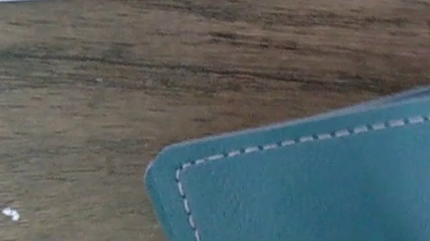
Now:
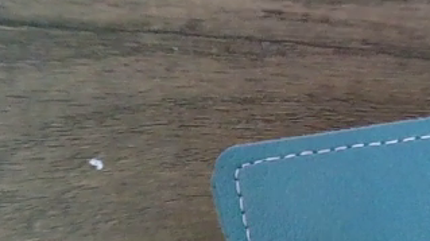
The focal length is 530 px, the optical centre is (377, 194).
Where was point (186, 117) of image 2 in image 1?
[117, 163]
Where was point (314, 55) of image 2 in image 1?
[277, 91]
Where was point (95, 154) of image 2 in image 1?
[8, 203]
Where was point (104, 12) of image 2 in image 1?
[4, 33]
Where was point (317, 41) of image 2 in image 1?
[280, 73]
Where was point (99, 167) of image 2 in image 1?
[14, 218]
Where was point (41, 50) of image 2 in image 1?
out of view
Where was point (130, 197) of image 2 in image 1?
out of view
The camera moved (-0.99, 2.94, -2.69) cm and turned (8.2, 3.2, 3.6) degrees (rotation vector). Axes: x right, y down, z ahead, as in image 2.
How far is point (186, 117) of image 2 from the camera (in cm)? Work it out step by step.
Match in image 1: (117, 163)
Lens distortion: small
Corrected for the turn = (117, 163) rotated by (-8.2, -3.2, -3.6) degrees = (79, 257)
Shift in y = 257 - 117 = 140 px
Pixels from centre = 257 - 194 = 63 px
Depth = (focal length · move down - pixels from centre · move ahead) / shift = (530 · 2.94 - 63 · (-2.69)) / 140 = (1558.2 - (-169.47)) / 140 = 1727.67 / 140 = 12.3 cm
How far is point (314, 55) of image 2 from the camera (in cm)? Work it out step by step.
Match in image 1: (277, 91)
Lens distortion: small
Corrected for the turn = (277, 91) rotated by (-8.2, -3.2, -3.6) degrees = (244, 175)
Shift in y = 175 - 55 = 120 px
Pixels from centre = 175 - 194 = -19 px
Depth = (focal length · move down - pixels from centre · move ahead) / shift = (530 · 2.94 - (-19) · (-2.69)) / 120 = (1558.2 - 51.11) / 120 = 1507.09 / 120 = 12.6 cm
